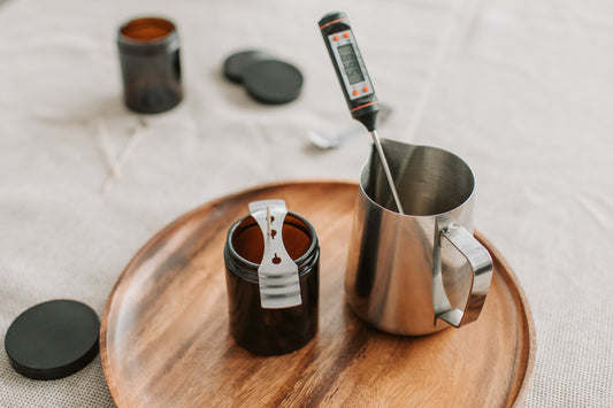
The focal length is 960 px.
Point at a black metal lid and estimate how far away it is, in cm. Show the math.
Location: (53, 339)
Endpoints: (8, 356), (99, 322)
Size in pixels = √((99 - 8)² + (356 - 322)²) = 97 px
Actual size ≈ 7.5 cm
Depth = focal length · actual size / size in pixels = 960 · 7.5 / 97 = 74.2 cm
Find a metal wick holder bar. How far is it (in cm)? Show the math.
Location: (275, 258)
Endpoints: (267, 200), (282, 308)
Size in pixels = √((282 - 267)² + (308 - 200)²) = 109 px
Actual size ≈ 7.5 cm
Depth = focal length · actual size / size in pixels = 960 · 7.5 / 109 = 66.1 cm
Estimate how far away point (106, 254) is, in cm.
83.7
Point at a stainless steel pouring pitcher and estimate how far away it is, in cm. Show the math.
Location: (416, 245)
Endpoints: (414, 146), (416, 335)
Size in pixels = √((416 - 414)² + (335 - 146)²) = 189 px
Actual size ≈ 13.9 cm
Depth = focal length · actual size / size in pixels = 960 · 13.9 / 189 = 70.6 cm
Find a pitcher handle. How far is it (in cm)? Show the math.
Location: (476, 277)
Endpoints: (461, 325), (469, 232)
Size in pixels = √((469 - 461)² + (325 - 232)²) = 93 px
Actual size ≈ 6.4 cm
Depth = focal length · actual size / size in pixels = 960 · 6.4 / 93 = 66.1 cm
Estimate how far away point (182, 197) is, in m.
0.902
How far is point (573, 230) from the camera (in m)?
0.872
